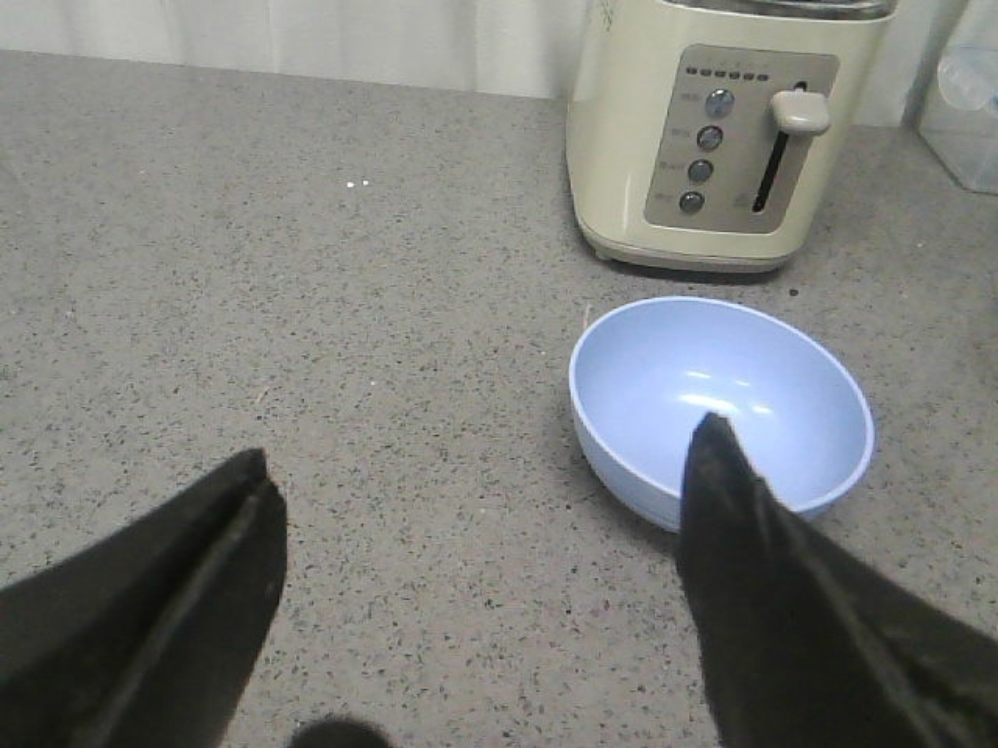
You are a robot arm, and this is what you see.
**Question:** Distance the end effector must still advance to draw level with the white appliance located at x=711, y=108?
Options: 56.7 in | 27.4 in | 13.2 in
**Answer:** 13.2 in

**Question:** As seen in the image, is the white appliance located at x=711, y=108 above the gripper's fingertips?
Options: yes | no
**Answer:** yes

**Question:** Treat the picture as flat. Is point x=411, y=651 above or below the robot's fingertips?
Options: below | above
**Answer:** below

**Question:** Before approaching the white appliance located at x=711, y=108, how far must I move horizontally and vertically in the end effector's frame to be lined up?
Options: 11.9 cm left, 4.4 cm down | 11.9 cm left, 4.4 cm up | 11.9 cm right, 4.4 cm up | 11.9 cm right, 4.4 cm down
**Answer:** 11.9 cm right, 4.4 cm up

